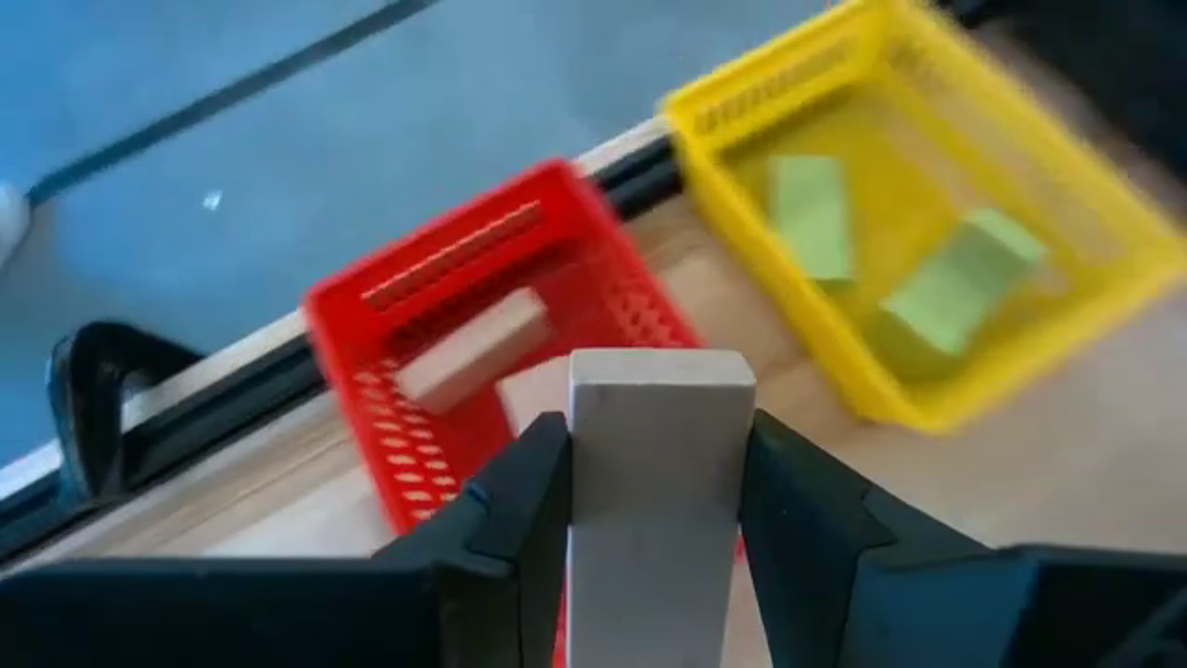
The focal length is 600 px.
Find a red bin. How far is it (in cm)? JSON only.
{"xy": [446, 279], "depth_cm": 24.3}
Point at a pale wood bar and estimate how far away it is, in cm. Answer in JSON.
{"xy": [659, 418], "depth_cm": 9.5}
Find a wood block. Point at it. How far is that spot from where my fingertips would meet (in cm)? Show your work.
Where the fingertips would meet: at (654, 444), depth ~ 11.0 cm
Wood block: at (475, 353), depth ~ 22.9 cm
Ahead = object depth - fingertip depth = 22.9 - 11.0 = 11.9 cm
Right of the fingertips ~ -5.7 cm
Down from the fingertips ~ -1.4 cm
Total distance = sqrt(ahead**2 + right**2 + down**2) = sqrt(11.9**2 + (-5.7)**2 + (-1.4)**2) = 13.3 cm
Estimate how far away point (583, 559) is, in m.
0.103
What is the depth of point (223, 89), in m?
1.201
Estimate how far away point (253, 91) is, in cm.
120.1
